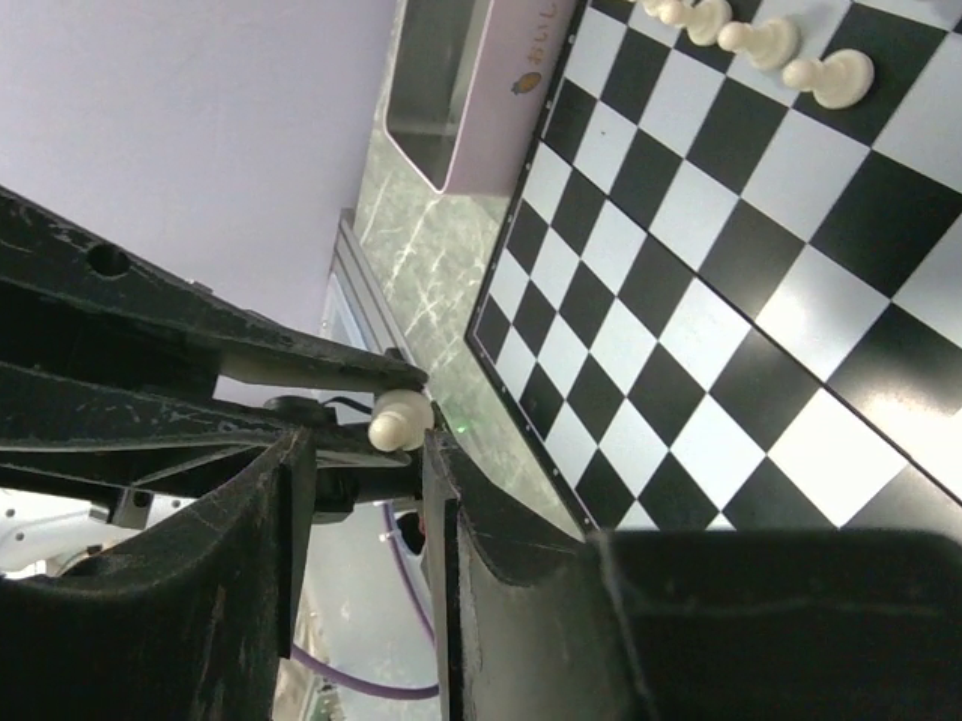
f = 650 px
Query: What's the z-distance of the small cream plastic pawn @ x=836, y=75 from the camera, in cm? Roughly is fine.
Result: 19
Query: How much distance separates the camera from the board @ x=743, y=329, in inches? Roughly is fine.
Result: 9
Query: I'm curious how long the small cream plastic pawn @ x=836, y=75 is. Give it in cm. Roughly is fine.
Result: 2
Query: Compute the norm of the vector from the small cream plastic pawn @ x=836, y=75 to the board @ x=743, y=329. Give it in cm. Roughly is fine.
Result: 8
